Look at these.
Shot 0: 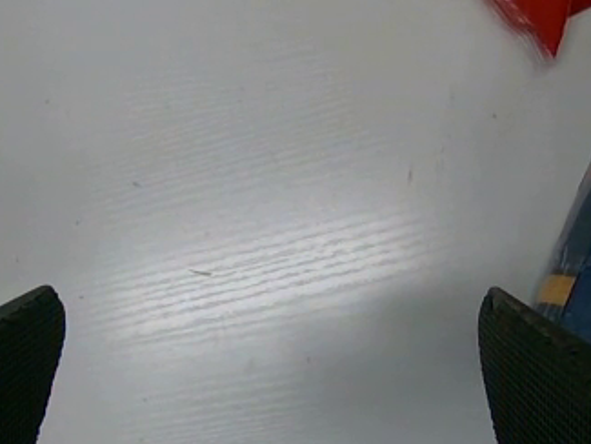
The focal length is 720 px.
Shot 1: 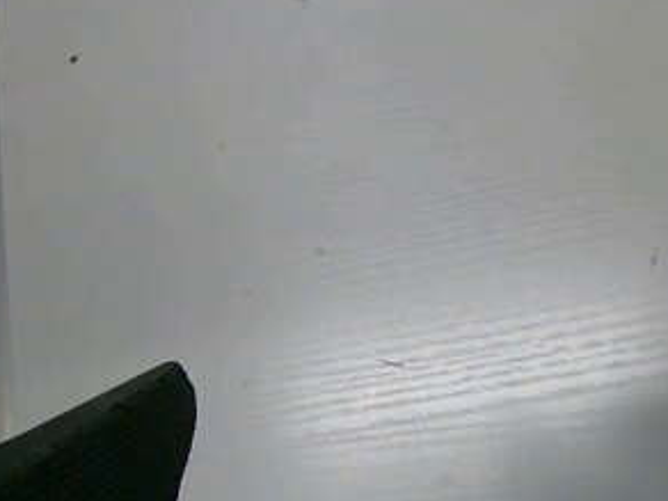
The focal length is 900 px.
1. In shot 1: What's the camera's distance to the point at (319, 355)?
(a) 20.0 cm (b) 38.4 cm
(b)
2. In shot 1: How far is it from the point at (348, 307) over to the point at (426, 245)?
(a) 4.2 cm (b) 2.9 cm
(a)
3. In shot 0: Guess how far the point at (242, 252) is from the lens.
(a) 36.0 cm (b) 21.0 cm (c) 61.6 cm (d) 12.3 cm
(a)
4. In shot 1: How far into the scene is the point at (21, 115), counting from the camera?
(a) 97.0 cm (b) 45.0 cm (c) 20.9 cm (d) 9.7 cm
(b)
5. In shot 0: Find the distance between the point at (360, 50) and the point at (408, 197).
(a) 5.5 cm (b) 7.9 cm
(b)
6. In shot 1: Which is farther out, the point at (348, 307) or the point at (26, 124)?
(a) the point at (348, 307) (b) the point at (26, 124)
(b)
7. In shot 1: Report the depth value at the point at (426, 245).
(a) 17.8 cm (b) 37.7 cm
(b)
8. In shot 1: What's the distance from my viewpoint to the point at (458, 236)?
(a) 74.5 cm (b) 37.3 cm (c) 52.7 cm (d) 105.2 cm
(b)
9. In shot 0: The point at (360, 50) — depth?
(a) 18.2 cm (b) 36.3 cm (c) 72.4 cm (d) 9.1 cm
(b)
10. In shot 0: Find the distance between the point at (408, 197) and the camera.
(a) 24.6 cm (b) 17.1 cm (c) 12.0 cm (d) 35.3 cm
(d)
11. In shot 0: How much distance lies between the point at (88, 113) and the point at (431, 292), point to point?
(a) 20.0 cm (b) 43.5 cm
(a)
